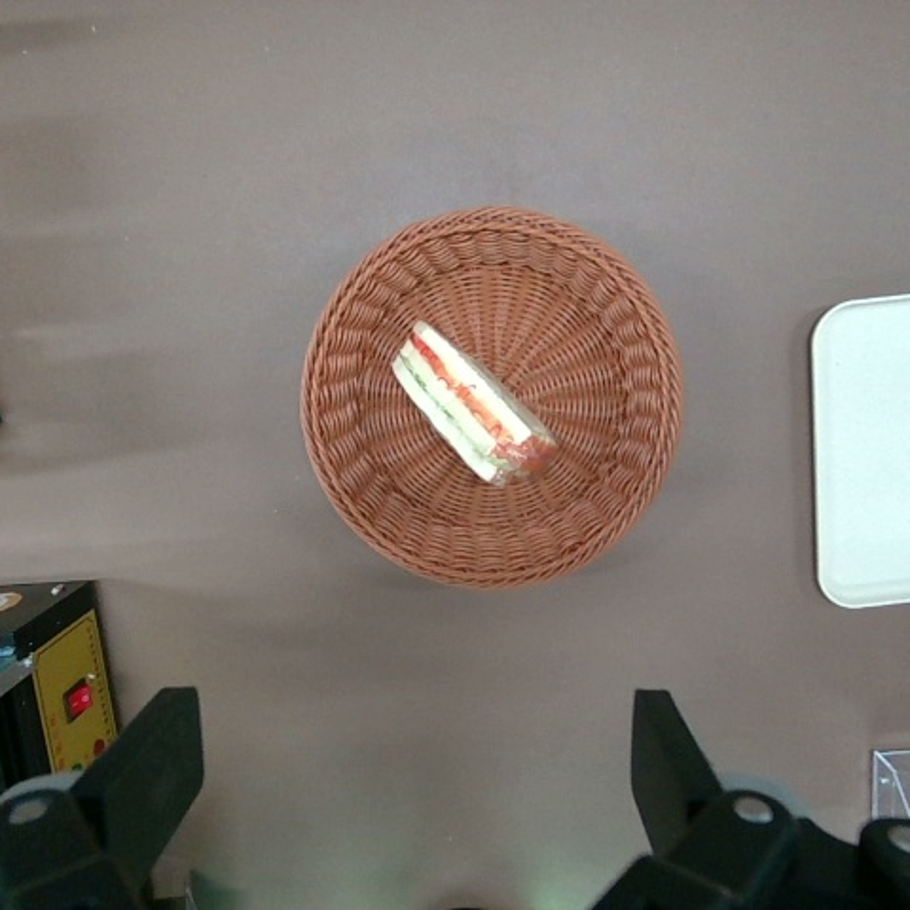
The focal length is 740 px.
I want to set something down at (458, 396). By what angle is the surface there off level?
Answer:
about 41°
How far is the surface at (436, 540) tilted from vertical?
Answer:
about 40°
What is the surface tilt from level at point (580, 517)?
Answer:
about 45°
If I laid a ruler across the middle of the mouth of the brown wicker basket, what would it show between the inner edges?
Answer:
about 27.5 centimetres
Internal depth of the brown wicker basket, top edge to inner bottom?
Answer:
about 4.4 centimetres
